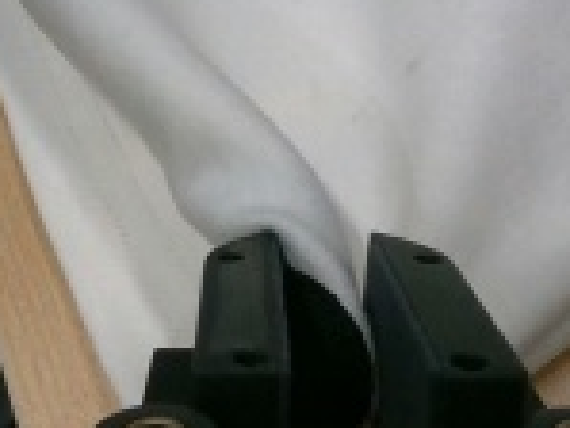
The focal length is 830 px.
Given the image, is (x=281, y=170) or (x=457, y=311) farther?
(x=281, y=170)

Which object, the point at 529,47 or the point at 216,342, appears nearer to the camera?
the point at 216,342

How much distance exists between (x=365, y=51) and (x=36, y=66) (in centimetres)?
7.3

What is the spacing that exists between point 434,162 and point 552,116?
18 millimetres

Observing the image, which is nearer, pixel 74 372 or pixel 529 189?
pixel 529 189

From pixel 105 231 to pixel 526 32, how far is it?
0.07 metres

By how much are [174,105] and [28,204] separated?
2.01 inches

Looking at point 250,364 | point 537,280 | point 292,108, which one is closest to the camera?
point 250,364

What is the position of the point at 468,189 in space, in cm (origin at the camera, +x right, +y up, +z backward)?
(2.4, 0.3, -11.0)

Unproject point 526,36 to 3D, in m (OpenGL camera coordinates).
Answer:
(0.036, 0.027, -0.127)

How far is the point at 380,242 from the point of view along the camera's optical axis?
96 millimetres

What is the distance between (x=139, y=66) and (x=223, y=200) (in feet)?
0.13

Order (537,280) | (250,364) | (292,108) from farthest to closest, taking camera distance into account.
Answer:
(292,108), (537,280), (250,364)

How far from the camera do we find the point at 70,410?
0.12 metres

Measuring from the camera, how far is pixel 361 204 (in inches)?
4.36

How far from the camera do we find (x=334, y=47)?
0.446 feet

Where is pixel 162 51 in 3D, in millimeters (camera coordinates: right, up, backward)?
(-19, 26, -132)

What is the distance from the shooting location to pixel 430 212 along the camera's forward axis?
10.9 cm

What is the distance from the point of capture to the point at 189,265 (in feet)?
0.38

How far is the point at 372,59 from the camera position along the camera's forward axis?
133 millimetres

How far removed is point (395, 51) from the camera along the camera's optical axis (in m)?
0.13

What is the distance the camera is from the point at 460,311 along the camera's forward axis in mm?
82
